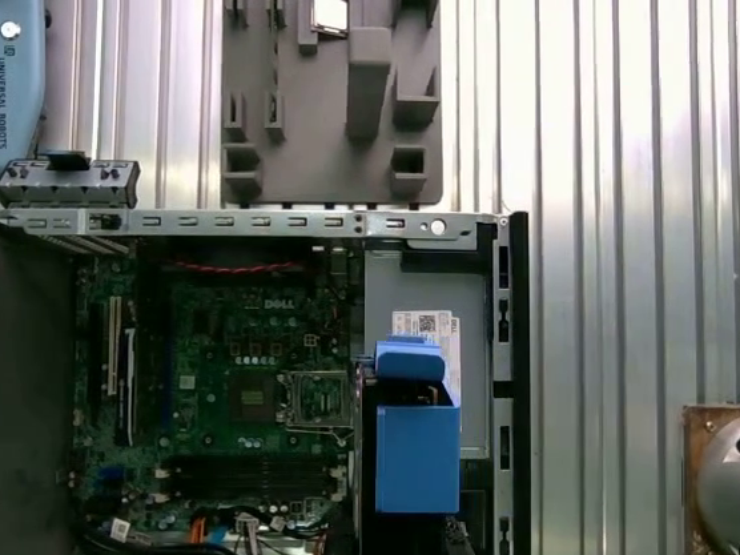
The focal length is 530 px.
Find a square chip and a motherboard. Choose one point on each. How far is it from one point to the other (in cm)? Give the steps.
Square chip: at (250, 389), depth: about 46.5 cm
Motherboard: at (212, 378), depth: about 46.5 cm
Offset in the image plane: about 3.5 cm
Depth offset = 46.5 - 46.5 = 0.0 cm
Distance = sqrt(offset in the image plane^2 + depth offset^2) = sqrt(3.5^2 + 0.0^2) = 3.5 cm
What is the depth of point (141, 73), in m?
0.492
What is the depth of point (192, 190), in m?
0.488
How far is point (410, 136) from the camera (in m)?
0.493
